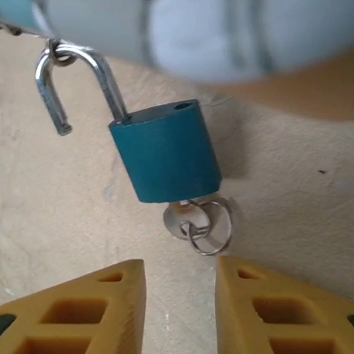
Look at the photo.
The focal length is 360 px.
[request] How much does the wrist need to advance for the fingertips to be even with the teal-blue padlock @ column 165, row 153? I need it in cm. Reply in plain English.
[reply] The along-axis distance from the fingertips to the teal-blue padlock @ column 165, row 153 works out to 0.9 cm.
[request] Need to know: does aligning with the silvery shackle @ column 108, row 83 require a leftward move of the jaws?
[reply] Yes.
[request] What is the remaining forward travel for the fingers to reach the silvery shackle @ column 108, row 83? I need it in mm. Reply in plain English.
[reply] The fingertips would draw even with the silvery shackle @ column 108, row 83 after a forward move of 22 mm.
